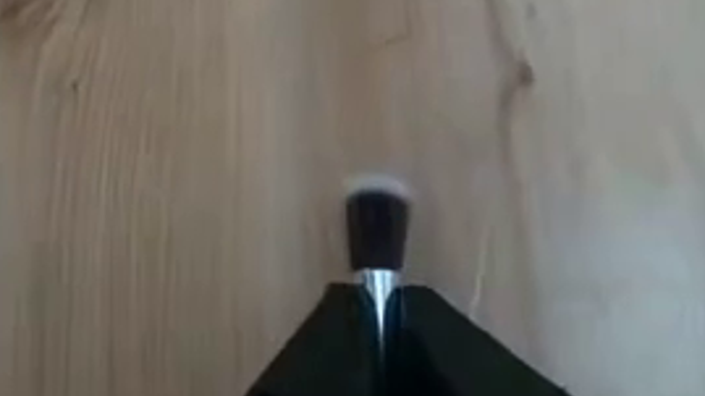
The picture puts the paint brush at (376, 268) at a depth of 105 mm.
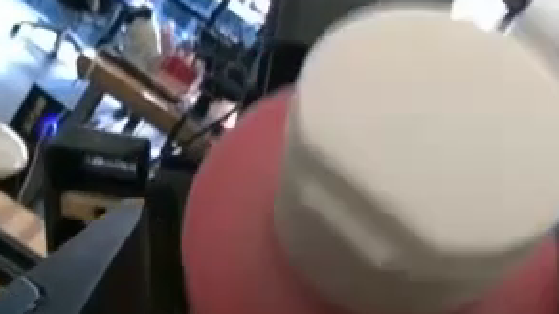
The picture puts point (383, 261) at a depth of 59 mm.
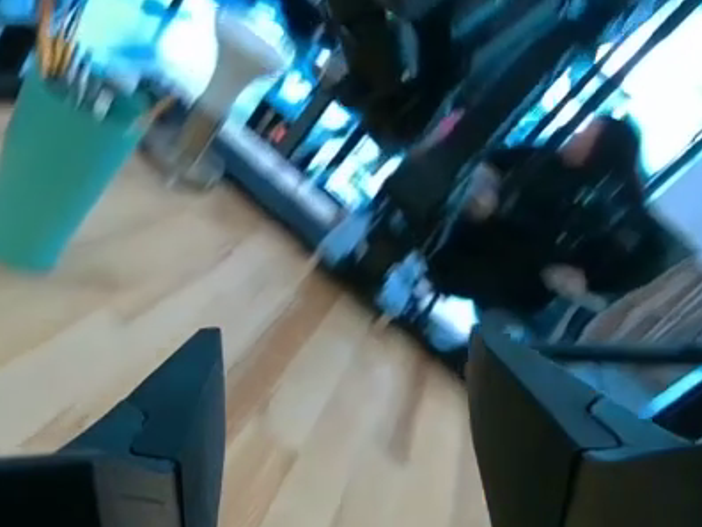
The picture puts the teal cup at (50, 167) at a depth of 330 mm.
